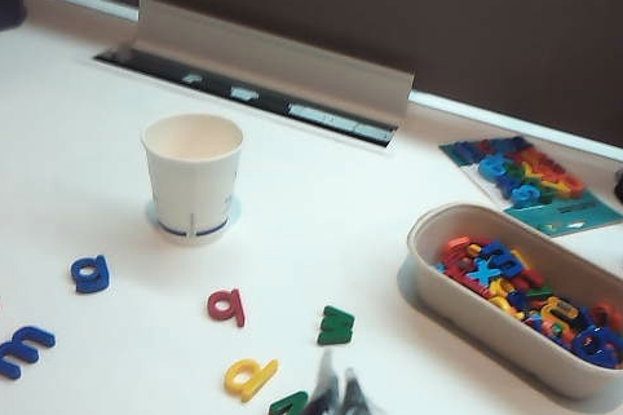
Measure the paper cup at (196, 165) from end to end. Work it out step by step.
Real size ≈ 9.9 cm
Opposite edges: (187, 114), (211, 237)
Size in the image = √((211 − 187)² + (237 − 114)²) = 125 px
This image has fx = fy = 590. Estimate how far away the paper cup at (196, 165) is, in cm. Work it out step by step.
Distance from the camera = focal length × real size / size in the image = 590 × 9.9 / 125 = 46.7 cm
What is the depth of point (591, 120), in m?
0.722
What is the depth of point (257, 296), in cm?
43.1
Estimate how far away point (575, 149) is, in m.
0.751
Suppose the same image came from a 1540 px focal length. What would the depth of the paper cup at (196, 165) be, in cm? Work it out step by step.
Distance from the camera = focal length × real size / size in the image = 1540 × 9.9 / 125 = 122.0 cm
